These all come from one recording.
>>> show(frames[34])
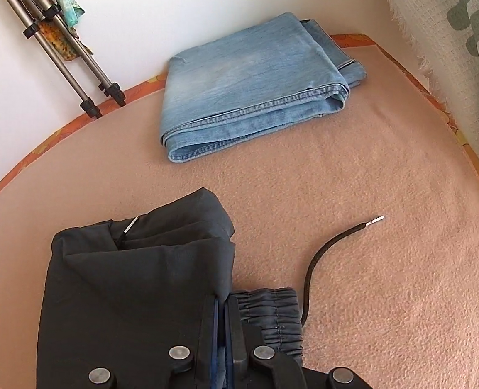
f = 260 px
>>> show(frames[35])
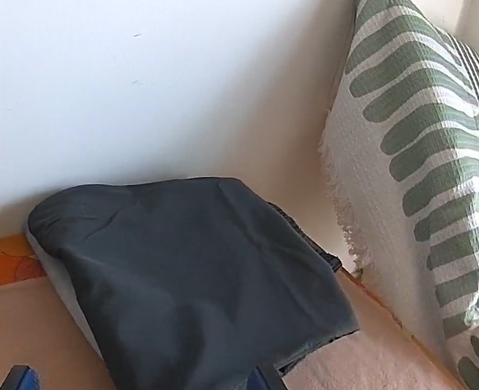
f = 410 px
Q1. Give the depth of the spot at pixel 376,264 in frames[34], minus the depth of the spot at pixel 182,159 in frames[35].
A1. -331 mm

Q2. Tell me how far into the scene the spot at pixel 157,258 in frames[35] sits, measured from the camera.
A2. 352 mm

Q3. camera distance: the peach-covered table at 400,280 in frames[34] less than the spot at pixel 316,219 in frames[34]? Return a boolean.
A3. True

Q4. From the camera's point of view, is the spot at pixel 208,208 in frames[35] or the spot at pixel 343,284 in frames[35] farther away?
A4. The spot at pixel 343,284 in frames[35]

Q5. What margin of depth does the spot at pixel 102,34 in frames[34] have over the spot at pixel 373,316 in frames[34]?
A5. 213 mm

